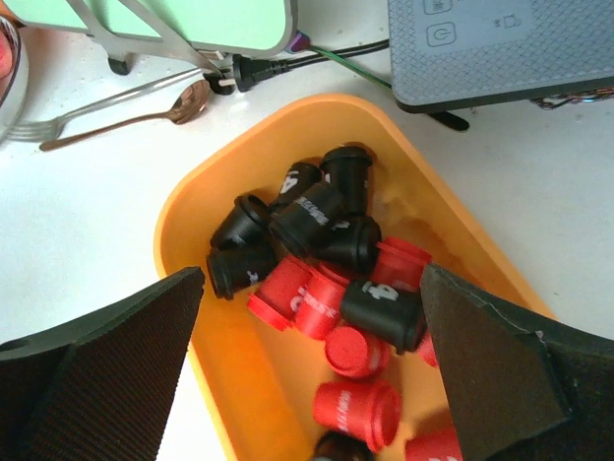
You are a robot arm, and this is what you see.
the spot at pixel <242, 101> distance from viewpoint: 337 mm
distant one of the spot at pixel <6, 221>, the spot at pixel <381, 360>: the spot at pixel <6, 221>
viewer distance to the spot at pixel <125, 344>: 92 mm
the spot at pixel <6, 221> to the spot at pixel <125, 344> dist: 392 mm
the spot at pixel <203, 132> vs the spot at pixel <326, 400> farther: the spot at pixel <203, 132>
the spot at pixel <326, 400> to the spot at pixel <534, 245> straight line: 156 mm
